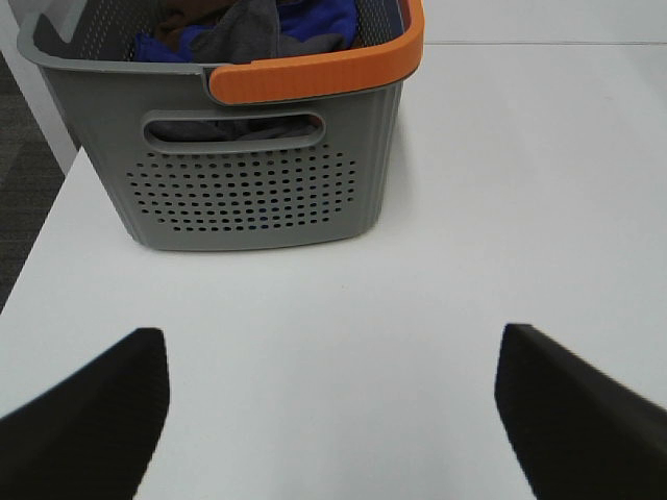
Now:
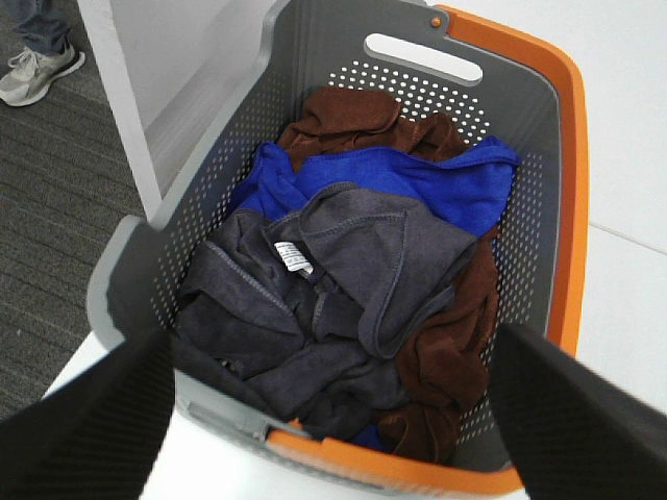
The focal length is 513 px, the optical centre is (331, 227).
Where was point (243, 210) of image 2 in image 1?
hidden
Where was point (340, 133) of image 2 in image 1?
[204, 20]
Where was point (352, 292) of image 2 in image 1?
hidden
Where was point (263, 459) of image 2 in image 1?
[238, 255]
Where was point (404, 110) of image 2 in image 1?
out of view
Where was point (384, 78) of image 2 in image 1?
out of view
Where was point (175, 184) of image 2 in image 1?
[67, 22]
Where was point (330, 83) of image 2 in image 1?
out of view
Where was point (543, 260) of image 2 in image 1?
out of view
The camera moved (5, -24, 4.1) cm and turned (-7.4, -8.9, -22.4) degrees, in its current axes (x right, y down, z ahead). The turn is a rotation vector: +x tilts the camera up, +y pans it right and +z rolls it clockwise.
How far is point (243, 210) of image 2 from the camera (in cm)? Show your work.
Same point in image 1: hidden, so can't triangulate
Estimated depth ≈ 44.2 cm
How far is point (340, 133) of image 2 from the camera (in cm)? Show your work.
Same point in image 1: (204, 20)
Lens distortion: small
Without the rotation = (204, 20) rotated by (7.4, 8.9, 22.4) degrees = (384, -76)
Parallax in y = -76 - 133 = -209 px
Pixels from centre = -76 - 227 = -303 px
Depth = (focal length · move down - pixels from centre · move ahead) / parallax = (513 · (-24) - (-303) · 4.1) / (-209) = (-12312 - (-1242.3)) / (-209) = -11069.7 / (-209) = 53.0 cm
